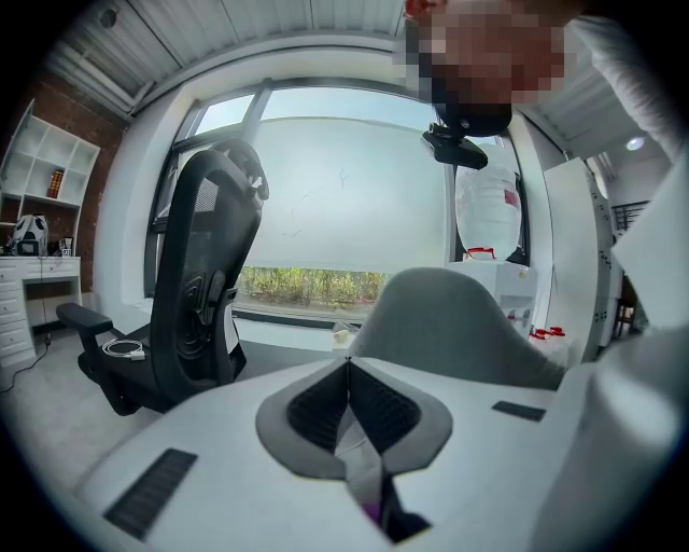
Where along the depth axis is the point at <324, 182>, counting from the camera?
Its depth is about 100.0 centimetres.

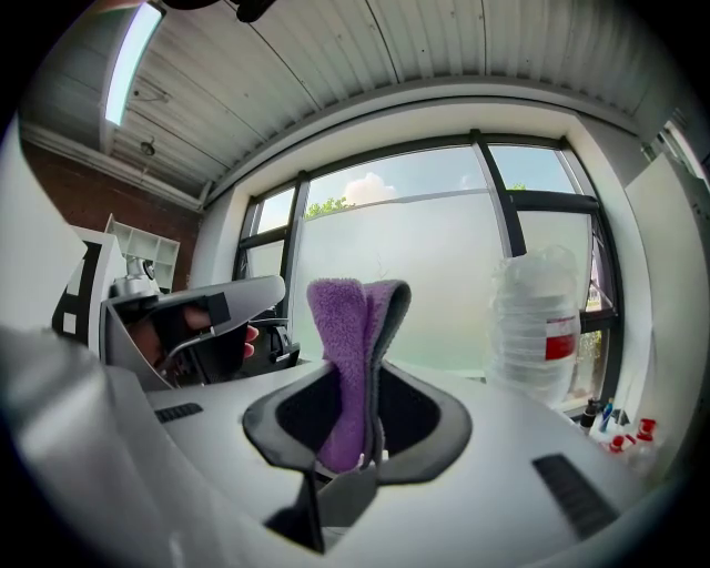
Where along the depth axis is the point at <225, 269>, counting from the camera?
Its depth is about 157.7 centimetres.

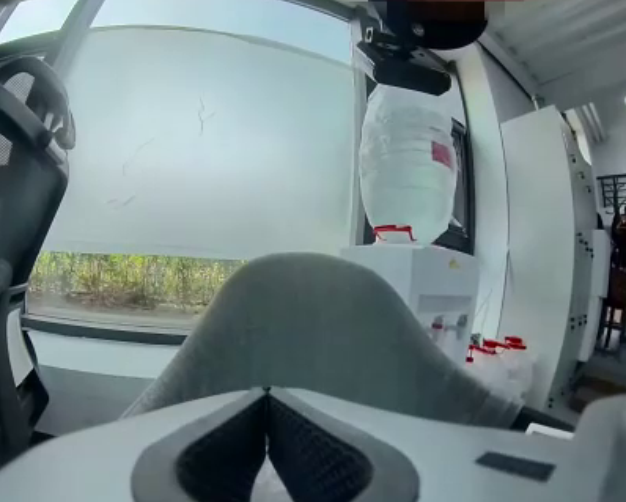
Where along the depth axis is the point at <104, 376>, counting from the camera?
Its depth is about 48.0 centimetres.

